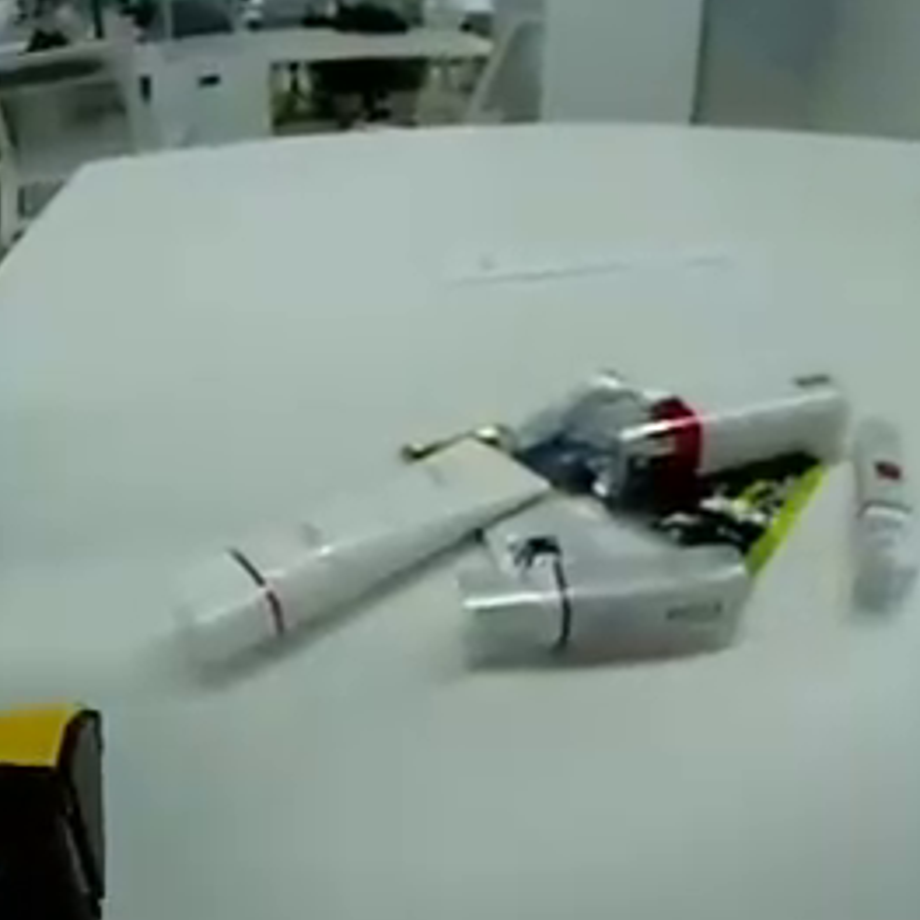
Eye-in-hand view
Find the true width of the white tube at pixel 285,578.
Options: 2 centimeters | 4 centimeters
4 centimeters
